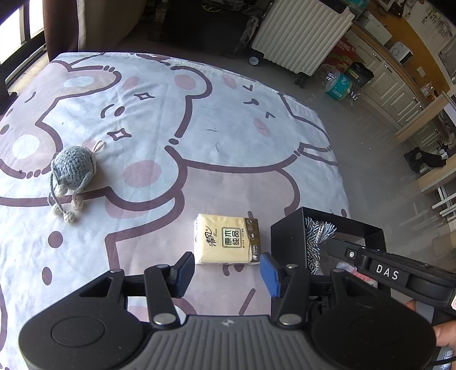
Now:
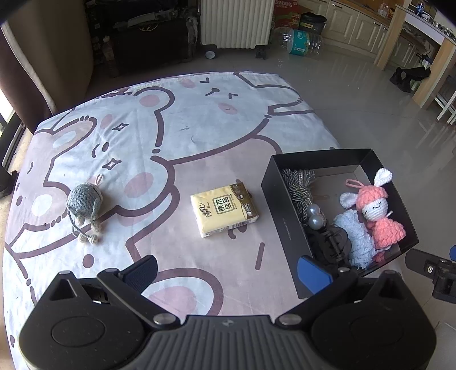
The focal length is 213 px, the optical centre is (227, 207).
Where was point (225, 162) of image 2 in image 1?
[243, 187]
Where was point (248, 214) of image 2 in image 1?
[253, 258]
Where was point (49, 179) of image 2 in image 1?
[44, 120]
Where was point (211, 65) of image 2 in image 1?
[250, 71]
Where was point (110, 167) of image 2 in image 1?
[116, 137]
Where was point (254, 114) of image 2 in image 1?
[285, 145]
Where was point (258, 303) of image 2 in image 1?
hidden
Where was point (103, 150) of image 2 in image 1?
[115, 114]
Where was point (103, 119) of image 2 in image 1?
[128, 79]
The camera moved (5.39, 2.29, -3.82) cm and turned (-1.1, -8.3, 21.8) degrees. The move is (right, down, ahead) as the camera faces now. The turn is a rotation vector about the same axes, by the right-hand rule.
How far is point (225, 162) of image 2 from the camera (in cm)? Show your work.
Match in image 1: (243, 187)
Lens distortion: small
Corrected for the turn = (243, 187) rotated by (1.1, 8.3, -21.8) degrees = (264, 172)
Disparity in x = 264 - 225 = 39 px
Pixels from centre = 264 - 227 = 37 px
Depth = (focal length * move right - pixels from centre * move ahead) / disparity = (213 * 5.39 - 37 * (-3.82)) / 39 = (1148.07 - (-141.34)) / 39 = 1289.41 / 39 = 33.1 cm
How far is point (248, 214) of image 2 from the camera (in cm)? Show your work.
Match in image 1: (253, 258)
Lens distortion: small
Corrected for the turn = (253, 258) rotated by (1.1, 8.3, -21.8) degrees = (301, 236)
Disparity in x = 301 - 248 = 53 px
Pixels from centre = 301 - 227 = 74 px
Depth = (focal length * move right - pixels from centre * move ahead) / disparity = (213 * 5.39 - 74 * (-3.82)) / 53 = (1148.07 - (-282.68)) / 53 = 1430.75 / 53 = 27.0 cm
